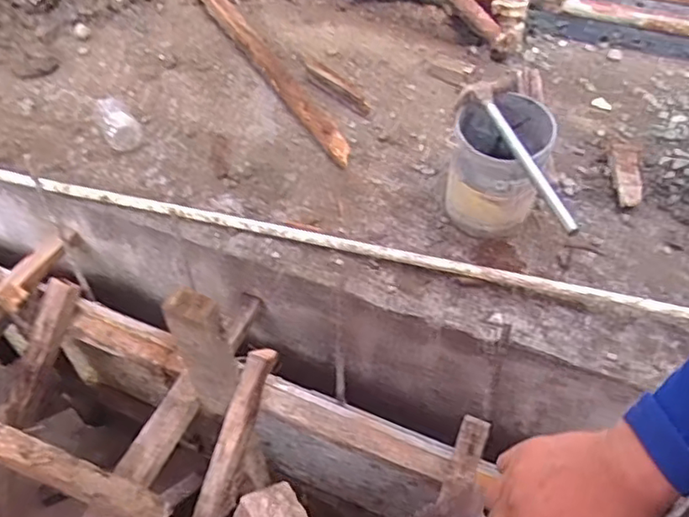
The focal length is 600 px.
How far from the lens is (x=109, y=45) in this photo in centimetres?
154.8

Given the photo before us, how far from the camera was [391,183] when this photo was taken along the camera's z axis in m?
1.24

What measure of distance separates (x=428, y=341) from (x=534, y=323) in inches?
7.23

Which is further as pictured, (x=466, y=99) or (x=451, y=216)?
(x=451, y=216)

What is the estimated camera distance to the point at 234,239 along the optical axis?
1146 mm

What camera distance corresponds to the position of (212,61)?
1.51 m

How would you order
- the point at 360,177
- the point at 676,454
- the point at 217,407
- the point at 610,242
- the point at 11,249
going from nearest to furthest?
the point at 676,454, the point at 217,407, the point at 610,242, the point at 360,177, the point at 11,249

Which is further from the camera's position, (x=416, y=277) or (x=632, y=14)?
(x=632, y=14)

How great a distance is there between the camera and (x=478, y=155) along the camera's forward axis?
3.283 feet

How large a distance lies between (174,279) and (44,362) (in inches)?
11.62

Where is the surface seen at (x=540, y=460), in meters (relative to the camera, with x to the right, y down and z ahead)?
(0.155, 0.159, 0.474)

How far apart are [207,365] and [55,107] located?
83.5 cm

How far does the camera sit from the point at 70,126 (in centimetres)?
135.8

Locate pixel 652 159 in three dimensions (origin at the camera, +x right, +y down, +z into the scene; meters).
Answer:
(0.641, -0.207, 1.254)

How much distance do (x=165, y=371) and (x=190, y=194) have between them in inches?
13.89

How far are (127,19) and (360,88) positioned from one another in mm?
676

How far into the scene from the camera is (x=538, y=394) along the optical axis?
3.443ft

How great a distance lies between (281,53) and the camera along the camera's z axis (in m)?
1.51

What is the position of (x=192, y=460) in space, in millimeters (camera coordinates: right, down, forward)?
(-352, 469, 1396)

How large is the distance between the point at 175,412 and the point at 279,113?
702 mm

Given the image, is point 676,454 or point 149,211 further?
point 149,211

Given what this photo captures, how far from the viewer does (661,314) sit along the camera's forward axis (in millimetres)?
1003

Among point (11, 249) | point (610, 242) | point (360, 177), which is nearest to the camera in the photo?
point (610, 242)
